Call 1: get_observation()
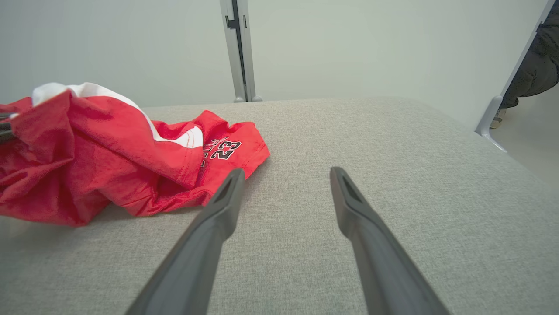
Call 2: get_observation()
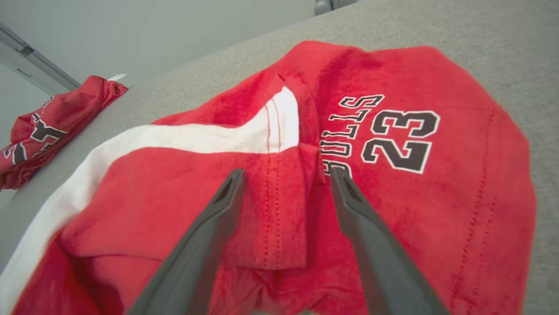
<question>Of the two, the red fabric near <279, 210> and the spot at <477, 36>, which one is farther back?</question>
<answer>spot at <477, 36></answer>
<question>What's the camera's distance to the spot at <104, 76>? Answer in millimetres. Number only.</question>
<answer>842</answer>
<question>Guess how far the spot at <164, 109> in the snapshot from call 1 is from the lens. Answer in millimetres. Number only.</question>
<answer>445</answer>
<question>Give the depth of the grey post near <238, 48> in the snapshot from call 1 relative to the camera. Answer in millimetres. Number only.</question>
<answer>741</answer>
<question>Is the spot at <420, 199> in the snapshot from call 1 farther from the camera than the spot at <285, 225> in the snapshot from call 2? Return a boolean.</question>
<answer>true</answer>
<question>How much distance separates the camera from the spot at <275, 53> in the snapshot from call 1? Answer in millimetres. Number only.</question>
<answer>750</answer>
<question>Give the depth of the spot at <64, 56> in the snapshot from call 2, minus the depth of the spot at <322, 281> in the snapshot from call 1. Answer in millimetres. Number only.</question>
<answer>596</answer>
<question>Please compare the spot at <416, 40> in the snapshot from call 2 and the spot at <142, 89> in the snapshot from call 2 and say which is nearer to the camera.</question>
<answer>spot at <416, 40> in the snapshot from call 2</answer>
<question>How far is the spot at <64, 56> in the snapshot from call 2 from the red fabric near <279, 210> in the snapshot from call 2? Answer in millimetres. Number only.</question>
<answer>1118</answer>
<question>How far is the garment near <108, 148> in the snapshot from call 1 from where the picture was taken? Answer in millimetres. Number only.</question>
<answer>192</answer>
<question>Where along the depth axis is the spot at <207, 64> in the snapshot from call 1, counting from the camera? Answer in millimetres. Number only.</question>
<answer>764</answer>
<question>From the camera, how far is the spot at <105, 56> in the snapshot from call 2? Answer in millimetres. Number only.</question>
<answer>762</answer>
